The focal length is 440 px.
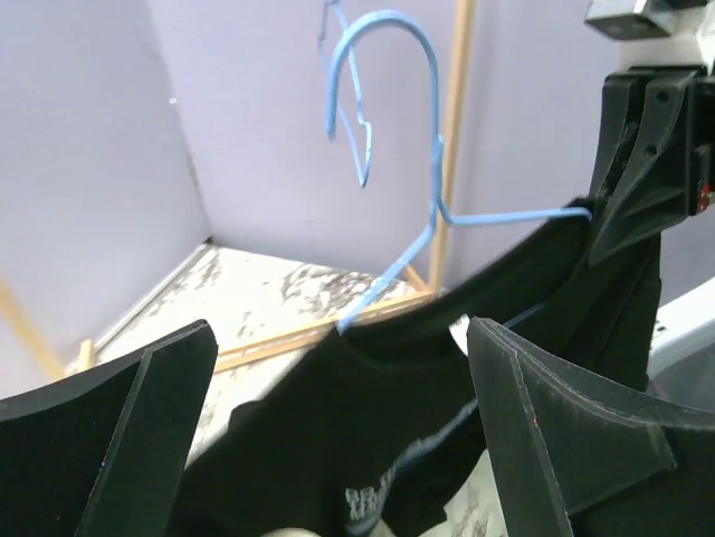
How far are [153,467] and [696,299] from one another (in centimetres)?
58.1

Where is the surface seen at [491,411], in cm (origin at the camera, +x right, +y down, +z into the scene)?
(3.7, 3.9, 12.5)

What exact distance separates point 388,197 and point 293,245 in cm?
26.5

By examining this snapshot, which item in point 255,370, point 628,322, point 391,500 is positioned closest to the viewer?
point 628,322

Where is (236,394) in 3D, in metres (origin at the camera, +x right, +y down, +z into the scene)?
(-0.193, 0.184, 0.671)

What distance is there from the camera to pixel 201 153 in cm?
91.3

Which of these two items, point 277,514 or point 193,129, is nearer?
point 277,514

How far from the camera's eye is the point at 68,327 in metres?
0.72

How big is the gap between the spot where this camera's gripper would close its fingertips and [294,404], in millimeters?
123

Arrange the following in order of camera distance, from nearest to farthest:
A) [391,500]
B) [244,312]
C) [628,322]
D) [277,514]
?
[277,514], [628,322], [391,500], [244,312]

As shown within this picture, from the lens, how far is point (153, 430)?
0.10 metres

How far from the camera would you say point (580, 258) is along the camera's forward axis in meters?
0.31

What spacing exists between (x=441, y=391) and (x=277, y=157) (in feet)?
2.22

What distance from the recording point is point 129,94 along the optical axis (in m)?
0.75

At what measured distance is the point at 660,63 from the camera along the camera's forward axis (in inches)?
11.12

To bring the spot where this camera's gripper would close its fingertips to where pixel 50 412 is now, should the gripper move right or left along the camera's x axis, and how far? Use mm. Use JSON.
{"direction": "left", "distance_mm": 45}

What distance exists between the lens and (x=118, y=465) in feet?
0.29

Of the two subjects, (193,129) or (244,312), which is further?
(193,129)

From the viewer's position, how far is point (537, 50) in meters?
0.61

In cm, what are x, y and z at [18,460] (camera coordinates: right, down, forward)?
(-5.0, 2.7, 6.3)

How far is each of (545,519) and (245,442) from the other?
0.20 m

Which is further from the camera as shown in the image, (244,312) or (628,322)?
(244,312)

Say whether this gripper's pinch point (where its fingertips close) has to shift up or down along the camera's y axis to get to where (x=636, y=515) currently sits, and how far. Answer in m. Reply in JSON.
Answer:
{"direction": "down", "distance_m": 0.017}

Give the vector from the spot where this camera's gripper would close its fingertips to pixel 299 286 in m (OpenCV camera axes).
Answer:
(-0.116, 0.007, 0.725)

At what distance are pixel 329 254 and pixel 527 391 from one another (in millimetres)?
874

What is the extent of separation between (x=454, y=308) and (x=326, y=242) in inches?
27.22

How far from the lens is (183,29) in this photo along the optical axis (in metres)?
0.76
